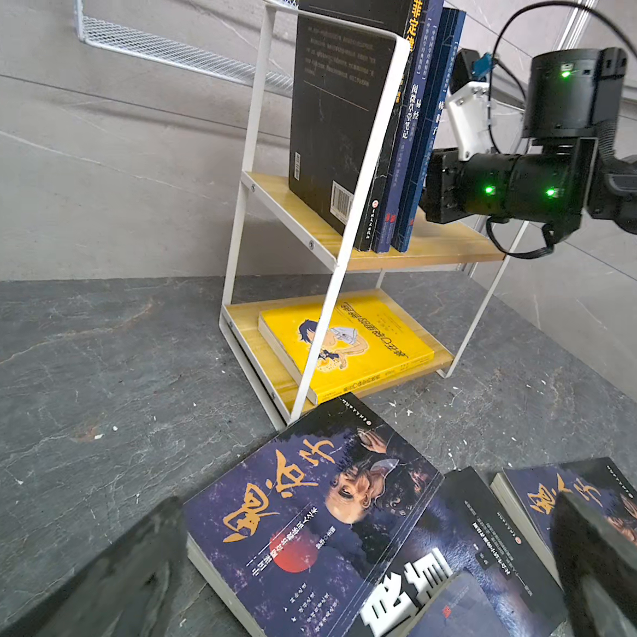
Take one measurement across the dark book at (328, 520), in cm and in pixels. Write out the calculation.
Physical size ~ 21.1 cm
Opposite edges: (226, 604), (416, 450)
Apparent size = sqrt((416 - 226)**2 + (604 - 450)**2) = 245 px
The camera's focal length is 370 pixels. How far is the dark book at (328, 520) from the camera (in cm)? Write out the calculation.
Depth = focal length * physical size / apparent size = 370 * 21.1 / 245 = 31.9 cm
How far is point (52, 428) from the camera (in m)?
0.334
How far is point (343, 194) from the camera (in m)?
0.327
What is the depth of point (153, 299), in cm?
51.9
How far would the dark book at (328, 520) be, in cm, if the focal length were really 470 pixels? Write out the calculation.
Depth = focal length * physical size / apparent size = 470 * 21.1 / 245 = 40.5 cm
